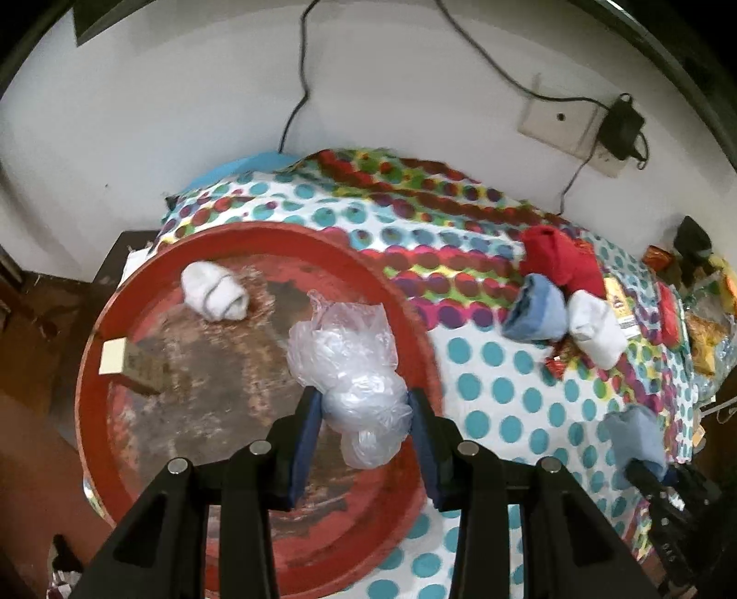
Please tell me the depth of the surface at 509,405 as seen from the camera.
21.8 cm
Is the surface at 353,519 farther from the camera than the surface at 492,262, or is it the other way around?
the surface at 492,262
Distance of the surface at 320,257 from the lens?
25.6 cm
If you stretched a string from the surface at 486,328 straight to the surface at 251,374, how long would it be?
21.5 cm
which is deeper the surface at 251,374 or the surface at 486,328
the surface at 486,328
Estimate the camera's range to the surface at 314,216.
27.9 cm
